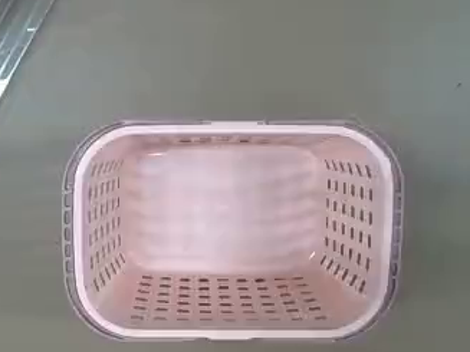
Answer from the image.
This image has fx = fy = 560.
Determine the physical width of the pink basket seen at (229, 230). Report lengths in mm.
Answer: 197 millimetres.
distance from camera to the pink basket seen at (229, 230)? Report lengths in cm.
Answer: 66.7 centimetres.
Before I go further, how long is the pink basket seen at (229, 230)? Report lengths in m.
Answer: 0.297 metres.
